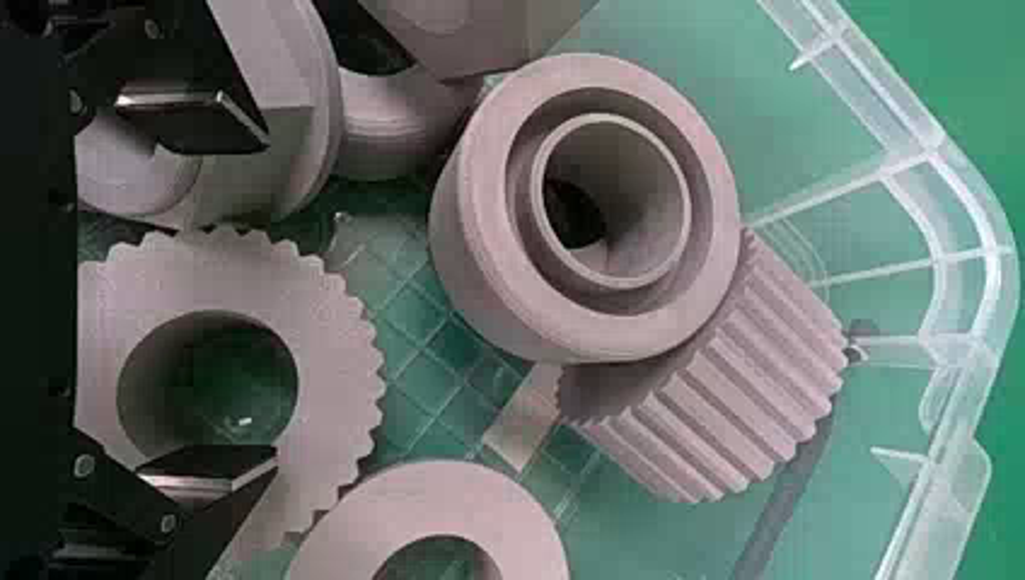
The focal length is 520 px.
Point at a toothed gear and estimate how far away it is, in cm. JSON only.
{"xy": [699, 416], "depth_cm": 16.6}
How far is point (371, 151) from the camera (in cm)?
19.8
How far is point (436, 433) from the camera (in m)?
0.232
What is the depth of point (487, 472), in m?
0.184
